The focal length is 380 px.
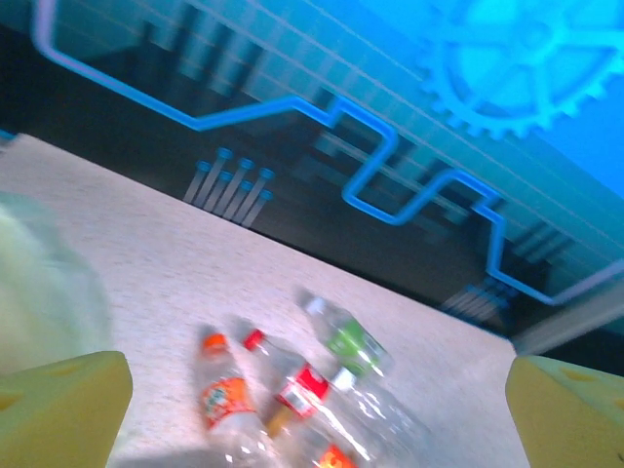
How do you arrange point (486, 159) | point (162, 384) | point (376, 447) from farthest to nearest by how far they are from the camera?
point (486, 159) → point (376, 447) → point (162, 384)

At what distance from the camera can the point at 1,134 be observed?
1.826 ft

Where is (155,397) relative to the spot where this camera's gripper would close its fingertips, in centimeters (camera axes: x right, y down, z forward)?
(-18.3, 15.6, 34.4)

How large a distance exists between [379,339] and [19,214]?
24.43 inches

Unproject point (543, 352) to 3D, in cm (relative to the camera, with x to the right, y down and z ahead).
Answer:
(56.9, 29.2, 92.3)

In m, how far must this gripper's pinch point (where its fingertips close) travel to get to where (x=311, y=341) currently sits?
0.537

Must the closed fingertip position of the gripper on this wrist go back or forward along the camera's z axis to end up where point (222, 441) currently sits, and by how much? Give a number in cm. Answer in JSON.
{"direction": "forward", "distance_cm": 31.6}

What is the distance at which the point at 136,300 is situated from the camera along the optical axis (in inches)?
19.57

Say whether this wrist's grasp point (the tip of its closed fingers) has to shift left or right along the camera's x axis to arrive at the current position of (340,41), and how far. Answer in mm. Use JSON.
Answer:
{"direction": "right", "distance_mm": 35}

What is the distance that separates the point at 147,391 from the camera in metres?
0.437

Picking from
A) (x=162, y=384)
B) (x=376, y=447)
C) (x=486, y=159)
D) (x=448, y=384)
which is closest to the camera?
(x=162, y=384)

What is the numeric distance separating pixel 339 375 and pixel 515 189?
0.424m

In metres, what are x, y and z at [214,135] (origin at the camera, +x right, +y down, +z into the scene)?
(-0.145, -0.148, 0.569)

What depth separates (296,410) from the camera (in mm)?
478

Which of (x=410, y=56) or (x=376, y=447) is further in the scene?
(x=376, y=447)

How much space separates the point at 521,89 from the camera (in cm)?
51.9

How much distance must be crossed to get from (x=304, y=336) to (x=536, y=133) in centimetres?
47.5

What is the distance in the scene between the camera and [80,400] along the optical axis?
0.076m

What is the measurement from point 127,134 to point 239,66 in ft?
0.679

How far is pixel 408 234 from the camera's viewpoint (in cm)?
71.2

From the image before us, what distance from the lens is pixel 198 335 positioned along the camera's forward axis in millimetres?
513

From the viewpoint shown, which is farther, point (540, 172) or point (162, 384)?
point (540, 172)

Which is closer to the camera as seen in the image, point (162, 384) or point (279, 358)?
point (162, 384)

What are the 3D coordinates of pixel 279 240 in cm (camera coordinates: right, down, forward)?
(-6.2, 1.3, 72.1)

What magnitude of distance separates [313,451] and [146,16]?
0.564 metres

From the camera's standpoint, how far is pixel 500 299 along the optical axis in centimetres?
85.5

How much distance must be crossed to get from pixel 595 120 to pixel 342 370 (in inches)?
20.53
